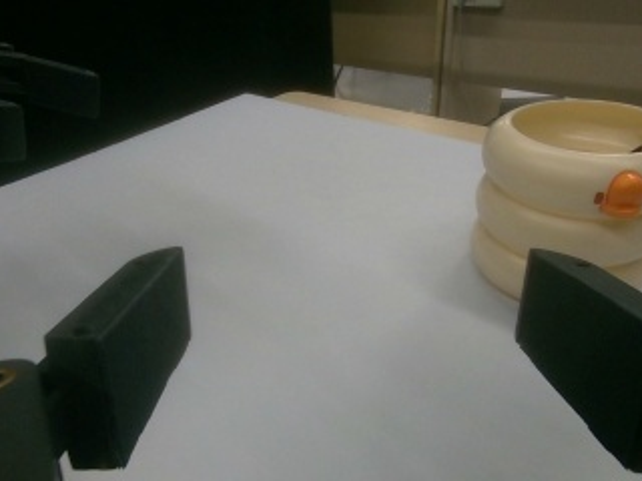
Guess how far the holder at x=578, y=191 is from the lens. 209 mm.
the camera and the spot at x=135, y=243 less than 700 mm apart? Yes.
Which is the more faraway one, the spot at x=111, y=357 or the orange knob at x=626, y=195? The orange knob at x=626, y=195.
Estimate the camera's range to the spot at x=85, y=379. 64 mm.
distance camera the spot at x=542, y=187 219 mm.
From the camera, how far is the spot at x=247, y=333? 265 mm.
Can you estimate how far the holder at x=578, y=191 is from the orange knob at x=626, y=195? 20 mm.
How far away does the spot at x=450, y=53 sit from the point where this was shot? 1326 mm.
